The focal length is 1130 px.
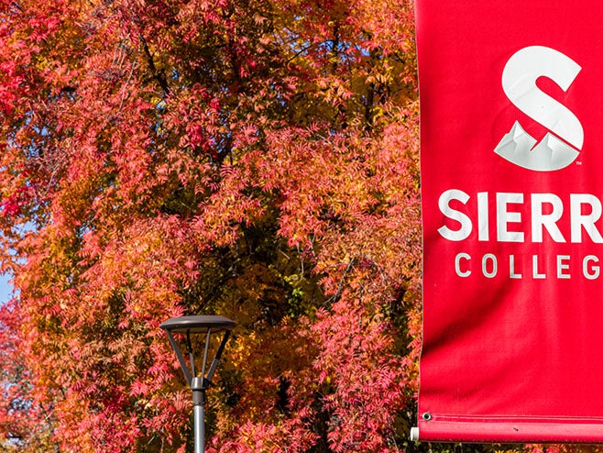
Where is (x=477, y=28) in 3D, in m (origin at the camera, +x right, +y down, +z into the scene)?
(0.66, -0.74, 4.27)

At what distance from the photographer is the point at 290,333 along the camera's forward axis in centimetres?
1558

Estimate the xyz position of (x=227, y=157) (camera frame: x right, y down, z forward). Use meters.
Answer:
(-1.02, -0.96, 15.72)

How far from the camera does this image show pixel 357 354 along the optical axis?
1382 cm

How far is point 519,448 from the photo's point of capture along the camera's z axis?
45.0 feet

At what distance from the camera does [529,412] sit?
4.15m

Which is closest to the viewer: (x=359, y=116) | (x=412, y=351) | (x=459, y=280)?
(x=459, y=280)

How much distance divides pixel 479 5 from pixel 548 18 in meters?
0.26

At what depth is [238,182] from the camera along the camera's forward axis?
1499 centimetres

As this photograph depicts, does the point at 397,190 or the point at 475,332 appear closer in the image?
the point at 475,332

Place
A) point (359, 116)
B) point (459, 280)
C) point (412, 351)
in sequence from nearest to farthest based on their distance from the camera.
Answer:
point (459, 280) < point (412, 351) < point (359, 116)

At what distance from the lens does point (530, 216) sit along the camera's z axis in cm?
414

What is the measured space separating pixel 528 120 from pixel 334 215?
10.7 metres

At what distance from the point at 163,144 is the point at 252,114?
1.30m

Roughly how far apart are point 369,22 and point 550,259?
37.9ft

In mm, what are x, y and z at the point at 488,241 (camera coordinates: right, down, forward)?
(686, 55, 4146)

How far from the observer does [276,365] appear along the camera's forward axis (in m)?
15.3

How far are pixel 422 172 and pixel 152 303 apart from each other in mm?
10495

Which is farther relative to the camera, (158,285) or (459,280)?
(158,285)

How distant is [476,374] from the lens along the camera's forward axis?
4.17 metres

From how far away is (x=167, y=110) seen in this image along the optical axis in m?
15.9

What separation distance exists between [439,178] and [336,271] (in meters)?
10.3

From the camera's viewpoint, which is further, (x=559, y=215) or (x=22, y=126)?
(x=22, y=126)
